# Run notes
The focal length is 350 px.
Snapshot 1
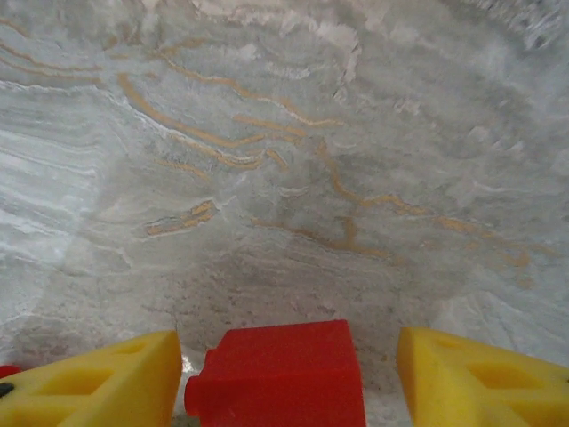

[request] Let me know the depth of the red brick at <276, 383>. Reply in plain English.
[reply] The depth is 7.5 cm.
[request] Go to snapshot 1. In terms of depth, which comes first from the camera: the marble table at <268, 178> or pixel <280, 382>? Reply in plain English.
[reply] Going with pixel <280, 382>.
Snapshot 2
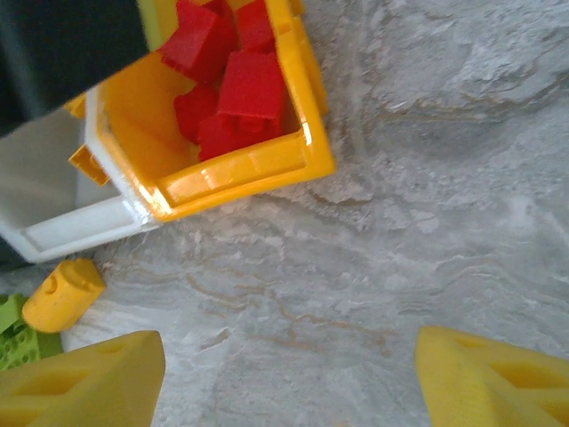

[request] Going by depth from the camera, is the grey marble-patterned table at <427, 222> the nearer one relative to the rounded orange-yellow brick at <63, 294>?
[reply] yes
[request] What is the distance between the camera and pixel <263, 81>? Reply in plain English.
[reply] Its depth is about 18.5 cm.
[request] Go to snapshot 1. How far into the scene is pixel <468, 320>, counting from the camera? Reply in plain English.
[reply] Roughly 10.5 cm from the viewpoint.
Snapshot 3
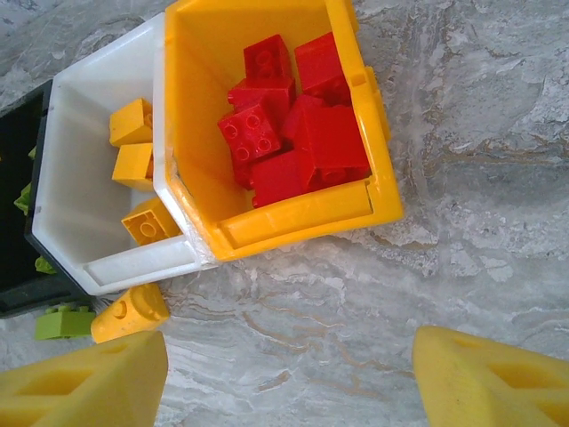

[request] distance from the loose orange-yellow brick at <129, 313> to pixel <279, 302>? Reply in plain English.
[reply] Best guess: 11.2 cm.
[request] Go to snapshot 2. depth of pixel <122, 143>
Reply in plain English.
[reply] Approximately 19.9 cm.
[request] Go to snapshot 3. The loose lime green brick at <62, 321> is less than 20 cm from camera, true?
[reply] no
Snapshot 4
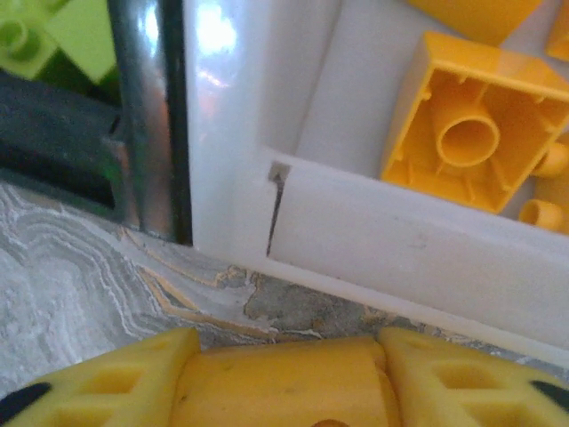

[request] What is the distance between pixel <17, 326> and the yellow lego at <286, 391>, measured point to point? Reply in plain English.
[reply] Best guess: 8.5 cm.
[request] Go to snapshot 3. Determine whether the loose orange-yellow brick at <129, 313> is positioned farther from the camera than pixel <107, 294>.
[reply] no
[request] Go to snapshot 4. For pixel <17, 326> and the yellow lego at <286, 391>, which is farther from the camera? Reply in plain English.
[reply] Pixel <17, 326> is more distant.
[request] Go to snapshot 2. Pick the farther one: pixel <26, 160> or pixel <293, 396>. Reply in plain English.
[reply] Pixel <26, 160> is deeper.
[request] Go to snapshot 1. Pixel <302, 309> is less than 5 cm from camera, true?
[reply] no
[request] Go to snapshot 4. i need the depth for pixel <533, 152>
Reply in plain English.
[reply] Pixel <533, 152> sits about 7.2 cm away.
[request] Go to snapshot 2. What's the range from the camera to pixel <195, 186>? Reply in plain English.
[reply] It's 20.9 cm away.
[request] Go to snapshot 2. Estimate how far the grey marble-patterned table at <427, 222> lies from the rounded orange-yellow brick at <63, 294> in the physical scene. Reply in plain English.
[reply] I get 25.1 cm.
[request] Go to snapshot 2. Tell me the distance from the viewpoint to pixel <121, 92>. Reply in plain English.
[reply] It's 20.9 cm away.
